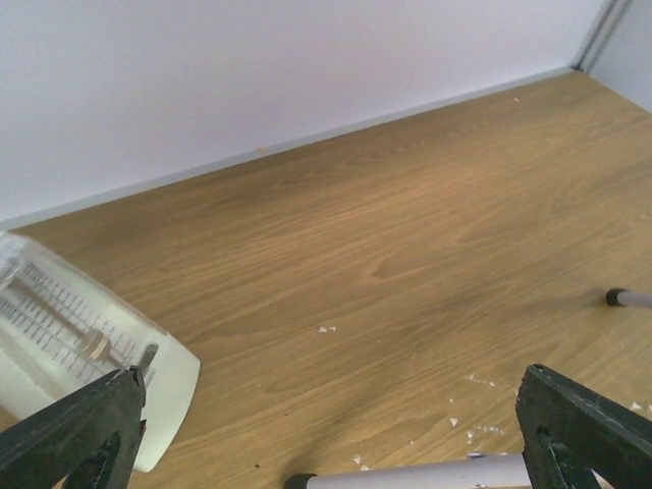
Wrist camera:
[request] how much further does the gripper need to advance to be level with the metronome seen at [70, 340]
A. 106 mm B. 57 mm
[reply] A
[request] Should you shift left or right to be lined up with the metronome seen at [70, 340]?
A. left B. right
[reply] A
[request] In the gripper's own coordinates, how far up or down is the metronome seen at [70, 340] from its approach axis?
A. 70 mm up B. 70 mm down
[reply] B
